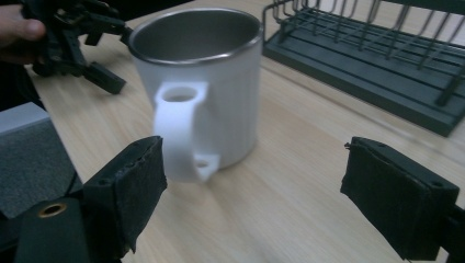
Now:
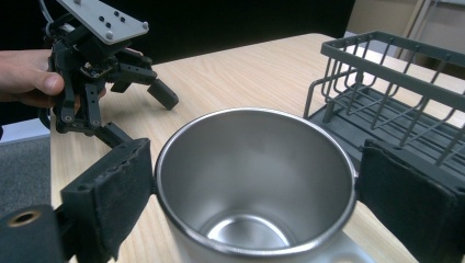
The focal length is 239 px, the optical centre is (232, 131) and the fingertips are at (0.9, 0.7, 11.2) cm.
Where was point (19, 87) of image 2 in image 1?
[1, 40]
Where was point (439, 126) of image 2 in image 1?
[366, 27]
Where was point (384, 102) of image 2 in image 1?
[326, 17]
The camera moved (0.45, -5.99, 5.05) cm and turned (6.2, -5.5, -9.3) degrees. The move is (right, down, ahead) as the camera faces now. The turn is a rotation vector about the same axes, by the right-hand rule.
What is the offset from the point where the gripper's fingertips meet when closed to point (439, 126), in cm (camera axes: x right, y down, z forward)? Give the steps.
Same point in image 1: (366, 27)
Lens distortion: small
With the camera's turn undone = (366, 27) rotated by (-6.2, 5.5, 9.3) degrees = (406, 76)
Shift in y = 76 - 126 = -50 px
Pixels from centre = 76 - 131 = -55 px
Depth = (focal length * move down - pixels from centre * move ahead) / shift = (239 * (-5.99) - (-55) * 5.05) / (-50) = (-1431.61 - (-277.75)) / (-50) = -1153.86 / (-50) = 23.1 cm
Right of the camera ≈ 20.2 cm
Down from the camera ≈ -0.5 cm
From the fingertips = (right, down, depth) - fingertips = (20.2, -0.5, 23.1) - (0.9, 0.7, 11.2) = (19.3, -1.2, 11.9) cm
Between the fingers? no
